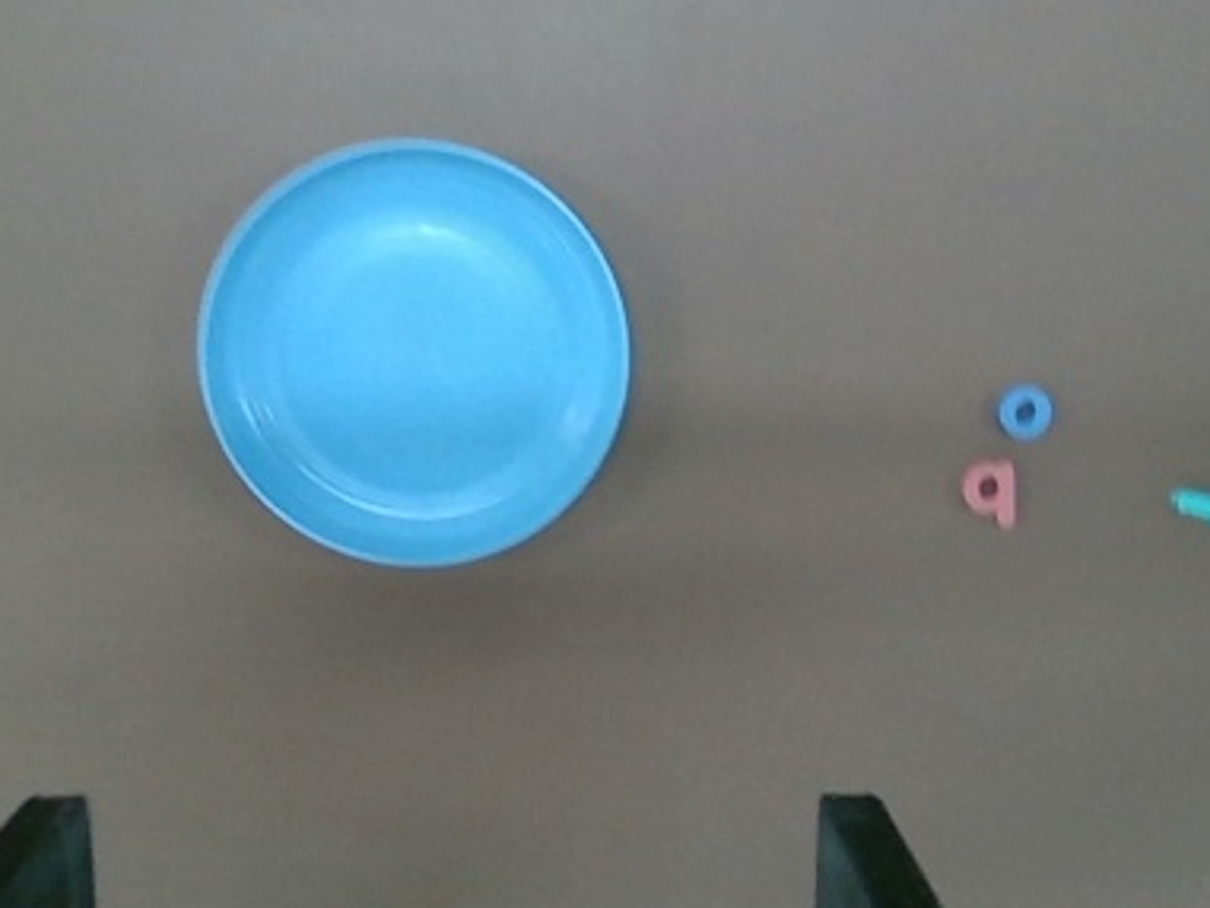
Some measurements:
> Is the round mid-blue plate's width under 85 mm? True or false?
False.
